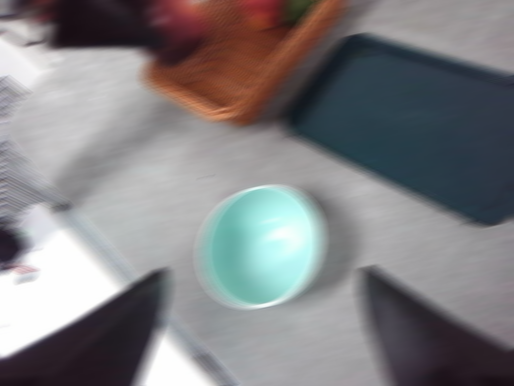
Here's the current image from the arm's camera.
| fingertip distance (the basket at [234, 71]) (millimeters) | 446 |
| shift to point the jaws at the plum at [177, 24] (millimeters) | 71 left and 92 up |
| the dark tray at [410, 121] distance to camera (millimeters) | 397 |
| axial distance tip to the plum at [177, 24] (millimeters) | 226 |
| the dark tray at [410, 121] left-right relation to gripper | right |
